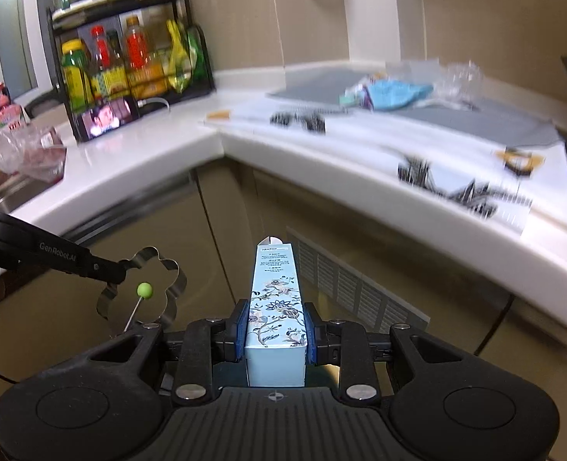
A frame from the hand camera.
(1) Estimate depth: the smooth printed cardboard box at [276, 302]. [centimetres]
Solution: The camera is separated from the smooth printed cardboard box at [276, 302] by 12.6 cm.
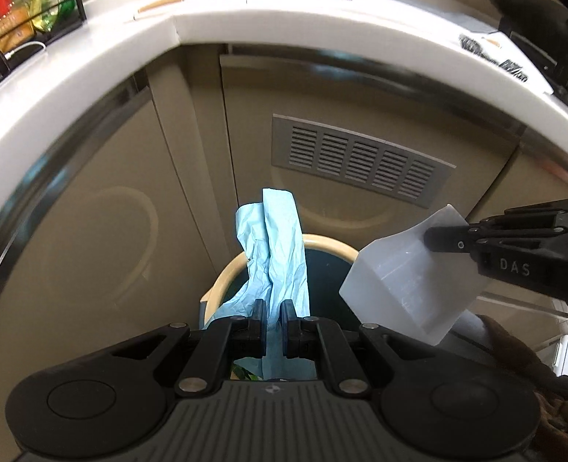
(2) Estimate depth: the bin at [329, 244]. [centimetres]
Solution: The camera is separated from the bin at [329, 244] by 45.4 cm.
